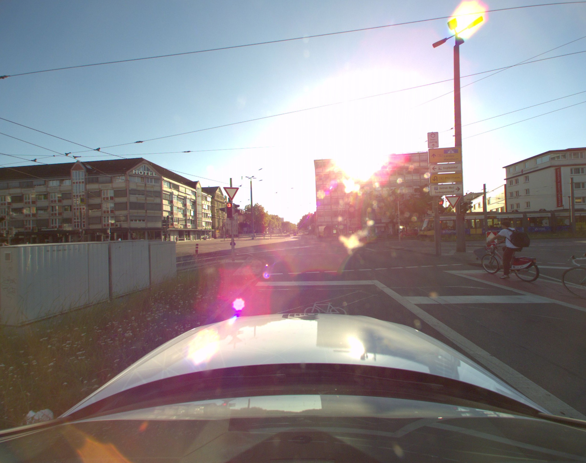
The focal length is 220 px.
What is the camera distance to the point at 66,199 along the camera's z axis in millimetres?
51559

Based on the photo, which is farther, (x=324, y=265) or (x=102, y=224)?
(x=102, y=224)

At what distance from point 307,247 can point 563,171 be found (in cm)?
5511

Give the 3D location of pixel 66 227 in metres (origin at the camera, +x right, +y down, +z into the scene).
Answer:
(-54.08, -0.62, 51.41)

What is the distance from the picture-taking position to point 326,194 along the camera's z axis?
5519 centimetres

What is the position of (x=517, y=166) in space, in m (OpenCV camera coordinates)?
(50.86, -14.60, 50.65)

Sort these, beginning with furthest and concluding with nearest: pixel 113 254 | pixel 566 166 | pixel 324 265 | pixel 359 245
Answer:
pixel 566 166
pixel 359 245
pixel 324 265
pixel 113 254

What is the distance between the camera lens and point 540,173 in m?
45.1

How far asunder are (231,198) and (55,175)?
227ft

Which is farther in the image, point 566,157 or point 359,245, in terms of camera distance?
point 566,157

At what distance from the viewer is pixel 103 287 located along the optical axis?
13.1 feet

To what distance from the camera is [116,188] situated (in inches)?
1962

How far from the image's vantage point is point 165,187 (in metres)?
55.5

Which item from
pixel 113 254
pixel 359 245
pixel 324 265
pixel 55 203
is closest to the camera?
pixel 113 254

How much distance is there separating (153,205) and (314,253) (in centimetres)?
5225

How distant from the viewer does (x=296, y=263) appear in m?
10.5

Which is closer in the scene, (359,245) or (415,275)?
(415,275)

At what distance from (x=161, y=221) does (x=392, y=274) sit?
57142 mm

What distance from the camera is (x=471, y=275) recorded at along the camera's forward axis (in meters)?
7.13

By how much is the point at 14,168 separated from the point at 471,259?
10043 cm

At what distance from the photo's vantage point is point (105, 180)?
49.7 metres

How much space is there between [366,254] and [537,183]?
5703cm

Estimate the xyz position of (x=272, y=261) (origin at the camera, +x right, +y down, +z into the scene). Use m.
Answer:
(-1.30, 1.61, 11.47)
